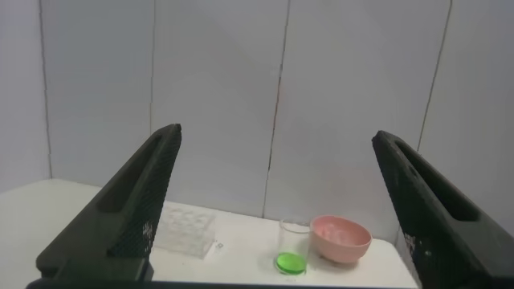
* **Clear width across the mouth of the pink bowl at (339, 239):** 14.2 centimetres
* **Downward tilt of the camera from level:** 11 deg
